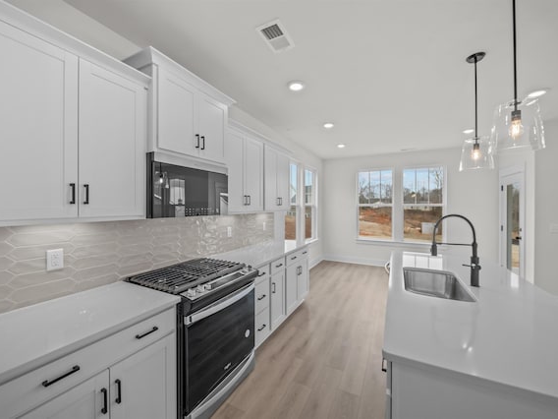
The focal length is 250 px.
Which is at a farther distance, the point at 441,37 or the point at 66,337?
the point at 441,37

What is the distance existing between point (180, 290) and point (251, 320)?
2.77ft

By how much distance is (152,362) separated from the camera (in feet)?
4.57

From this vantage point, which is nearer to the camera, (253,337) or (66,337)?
(66,337)

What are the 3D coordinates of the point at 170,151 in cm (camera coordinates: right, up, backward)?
(-78, 41, -177)

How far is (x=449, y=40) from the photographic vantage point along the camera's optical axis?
72.9 inches

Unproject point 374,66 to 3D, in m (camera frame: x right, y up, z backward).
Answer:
(0.85, 1.27, -2.19)

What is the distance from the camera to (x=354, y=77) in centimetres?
239

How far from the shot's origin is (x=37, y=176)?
3.94 ft

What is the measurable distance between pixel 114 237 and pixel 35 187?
662 mm

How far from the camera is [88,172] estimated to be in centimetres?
140

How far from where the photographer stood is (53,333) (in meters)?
1.12

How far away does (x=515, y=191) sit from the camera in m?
4.31

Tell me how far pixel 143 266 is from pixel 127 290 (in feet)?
1.17

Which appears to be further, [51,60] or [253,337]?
[253,337]

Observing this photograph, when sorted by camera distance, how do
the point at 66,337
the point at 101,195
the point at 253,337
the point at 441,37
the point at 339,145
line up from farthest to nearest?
the point at 339,145
the point at 253,337
the point at 441,37
the point at 101,195
the point at 66,337

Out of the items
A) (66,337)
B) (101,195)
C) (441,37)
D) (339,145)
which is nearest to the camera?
(66,337)

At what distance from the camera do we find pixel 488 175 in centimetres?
506

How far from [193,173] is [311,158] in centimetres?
424

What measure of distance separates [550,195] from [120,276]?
5503 mm

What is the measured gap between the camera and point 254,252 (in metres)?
3.05

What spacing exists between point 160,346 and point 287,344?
160 cm

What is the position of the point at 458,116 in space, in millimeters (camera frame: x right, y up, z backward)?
(2482, 1286, -3421)
